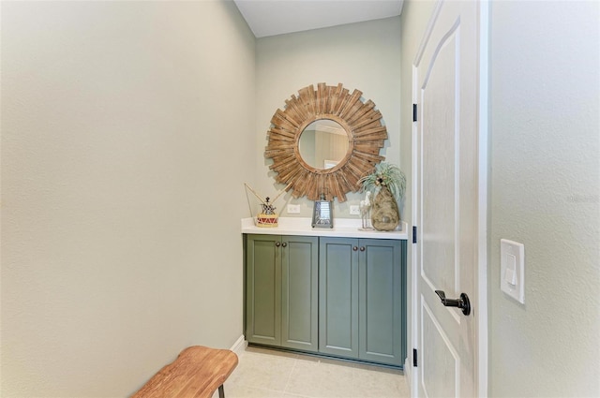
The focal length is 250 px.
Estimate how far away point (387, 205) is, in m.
2.031
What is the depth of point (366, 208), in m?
2.189
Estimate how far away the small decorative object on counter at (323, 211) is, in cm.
229.7
